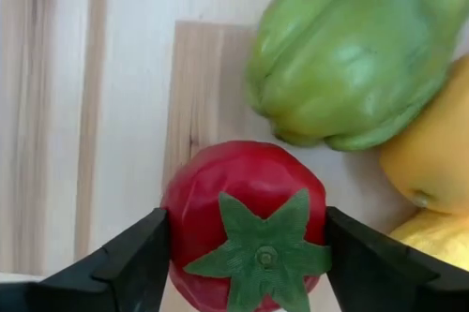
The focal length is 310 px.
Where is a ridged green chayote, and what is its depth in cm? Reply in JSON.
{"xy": [350, 60], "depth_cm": 9.4}
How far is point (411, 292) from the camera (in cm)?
6.1
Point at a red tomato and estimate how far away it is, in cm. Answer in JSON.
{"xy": [250, 170], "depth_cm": 9.7}
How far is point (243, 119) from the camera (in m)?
0.15
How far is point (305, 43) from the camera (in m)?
0.10
